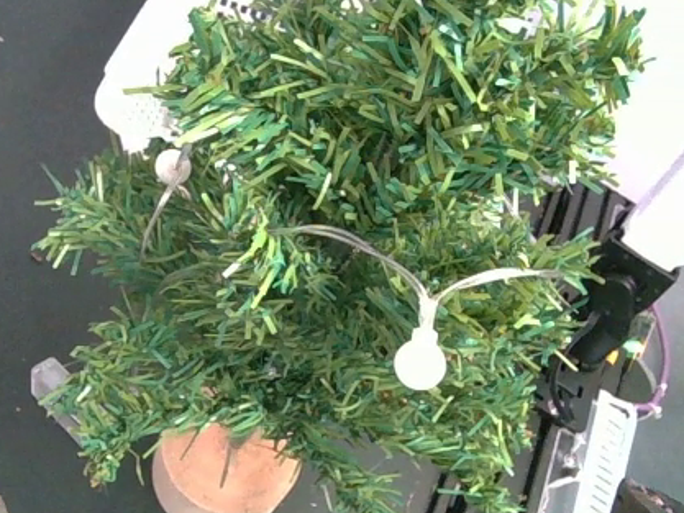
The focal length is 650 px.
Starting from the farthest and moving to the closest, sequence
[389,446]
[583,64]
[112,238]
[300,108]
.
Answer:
[389,446] > [112,238] > [300,108] > [583,64]

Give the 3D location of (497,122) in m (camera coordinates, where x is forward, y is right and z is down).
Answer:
(0.190, 0.044, -0.038)

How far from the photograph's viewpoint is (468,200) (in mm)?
230

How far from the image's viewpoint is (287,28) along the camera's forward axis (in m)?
0.211

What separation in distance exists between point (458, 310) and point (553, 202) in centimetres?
67.9

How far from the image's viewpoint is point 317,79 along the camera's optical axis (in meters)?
0.207

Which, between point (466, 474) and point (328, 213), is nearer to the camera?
point (328, 213)

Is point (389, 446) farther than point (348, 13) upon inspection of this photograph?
Yes

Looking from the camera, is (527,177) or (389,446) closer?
(527,177)

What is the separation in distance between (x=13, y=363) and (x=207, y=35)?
0.340 metres

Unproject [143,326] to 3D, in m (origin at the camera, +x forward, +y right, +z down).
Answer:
(0.245, -0.077, 0.027)

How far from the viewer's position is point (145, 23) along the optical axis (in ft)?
1.832

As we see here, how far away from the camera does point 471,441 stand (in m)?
0.268

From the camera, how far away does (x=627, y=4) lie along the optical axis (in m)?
0.752

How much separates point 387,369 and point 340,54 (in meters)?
0.127

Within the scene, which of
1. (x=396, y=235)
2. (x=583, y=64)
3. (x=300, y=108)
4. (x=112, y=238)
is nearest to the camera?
(x=583, y=64)

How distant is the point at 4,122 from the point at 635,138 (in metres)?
0.720

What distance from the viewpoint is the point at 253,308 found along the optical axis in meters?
0.207

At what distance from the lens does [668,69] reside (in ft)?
2.542

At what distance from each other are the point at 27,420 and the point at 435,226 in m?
0.336

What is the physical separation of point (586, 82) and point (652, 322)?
1.889 feet

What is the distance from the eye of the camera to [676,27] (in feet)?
2.447

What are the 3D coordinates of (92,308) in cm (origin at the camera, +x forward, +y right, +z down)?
(49.1, -19.4, 4.1)
